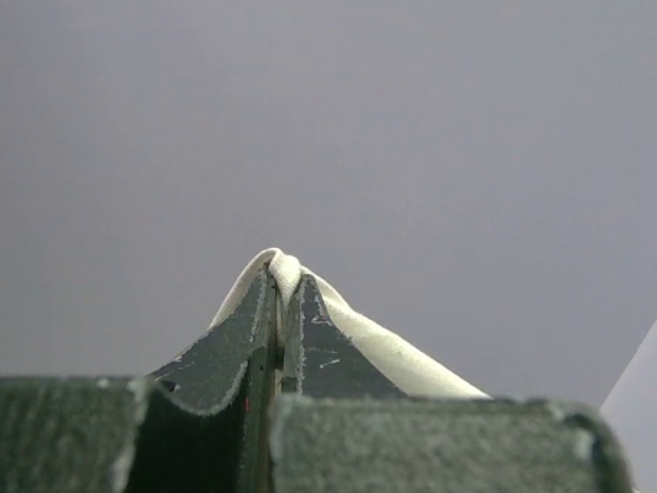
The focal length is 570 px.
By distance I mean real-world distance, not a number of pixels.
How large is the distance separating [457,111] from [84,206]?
1.749 ft

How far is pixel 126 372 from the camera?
0.83 meters

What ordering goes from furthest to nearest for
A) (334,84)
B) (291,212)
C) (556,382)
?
(556,382) > (291,212) > (334,84)

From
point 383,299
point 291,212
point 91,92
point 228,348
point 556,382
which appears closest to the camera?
point 228,348

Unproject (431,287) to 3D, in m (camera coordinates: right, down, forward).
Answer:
(0.164, 0.064, 0.908)

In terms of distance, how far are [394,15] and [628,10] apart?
0.36 m

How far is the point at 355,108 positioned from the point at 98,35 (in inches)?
13.42

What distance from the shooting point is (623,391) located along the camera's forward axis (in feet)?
3.46

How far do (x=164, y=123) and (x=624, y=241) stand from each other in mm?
771

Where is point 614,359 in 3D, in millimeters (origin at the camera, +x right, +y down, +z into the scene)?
(528, 208, 1062)

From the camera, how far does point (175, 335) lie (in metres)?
0.83

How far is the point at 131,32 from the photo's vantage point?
0.67 m

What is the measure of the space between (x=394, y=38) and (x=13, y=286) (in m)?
0.61

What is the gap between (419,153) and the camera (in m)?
0.82

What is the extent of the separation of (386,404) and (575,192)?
96.3 cm

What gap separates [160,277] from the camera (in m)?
0.79

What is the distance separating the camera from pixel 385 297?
89.4 centimetres

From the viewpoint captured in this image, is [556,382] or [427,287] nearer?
[427,287]

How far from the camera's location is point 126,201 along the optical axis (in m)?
0.74

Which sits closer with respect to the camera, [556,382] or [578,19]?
[578,19]

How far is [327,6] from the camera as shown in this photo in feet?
2.34

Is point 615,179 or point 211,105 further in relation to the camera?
point 615,179

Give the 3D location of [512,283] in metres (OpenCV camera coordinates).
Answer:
(0.303, 0.060, 0.942)
